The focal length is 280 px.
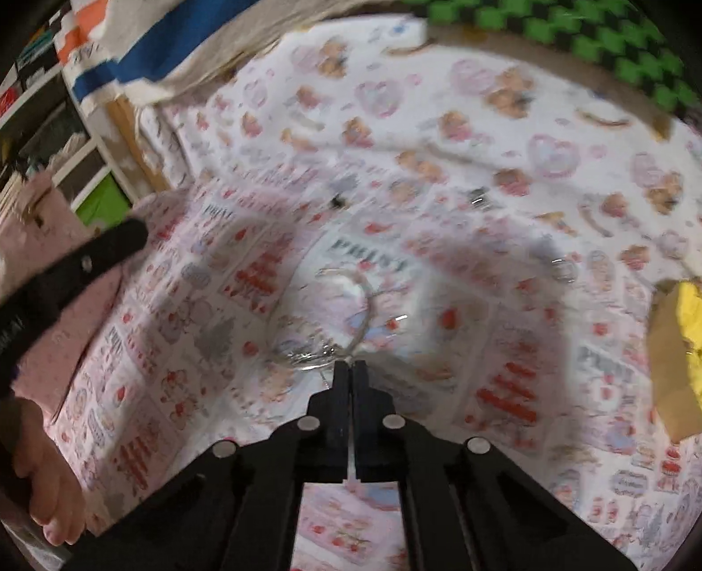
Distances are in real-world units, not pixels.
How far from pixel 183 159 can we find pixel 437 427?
53.0 centimetres

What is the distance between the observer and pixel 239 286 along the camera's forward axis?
181 millimetres

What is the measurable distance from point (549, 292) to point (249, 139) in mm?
327

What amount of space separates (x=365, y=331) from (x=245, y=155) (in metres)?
0.278

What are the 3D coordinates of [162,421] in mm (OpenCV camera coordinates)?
(-123, 87, 130)

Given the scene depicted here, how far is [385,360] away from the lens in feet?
0.442

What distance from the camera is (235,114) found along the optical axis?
247 mm

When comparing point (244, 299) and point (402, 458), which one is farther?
point (244, 299)

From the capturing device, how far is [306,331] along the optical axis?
0.494 ft

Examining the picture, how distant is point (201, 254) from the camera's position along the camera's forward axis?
0.701 feet

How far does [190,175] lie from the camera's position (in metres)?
0.416

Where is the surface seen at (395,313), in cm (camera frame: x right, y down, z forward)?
(2.5, 1.5, 14.9)

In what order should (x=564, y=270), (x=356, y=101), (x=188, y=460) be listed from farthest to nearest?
(x=356, y=101) → (x=564, y=270) → (x=188, y=460)

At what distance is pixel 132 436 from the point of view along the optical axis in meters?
0.124

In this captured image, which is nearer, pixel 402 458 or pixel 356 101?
pixel 402 458

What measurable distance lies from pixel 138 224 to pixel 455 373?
0.176m

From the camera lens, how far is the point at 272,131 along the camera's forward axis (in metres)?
0.252
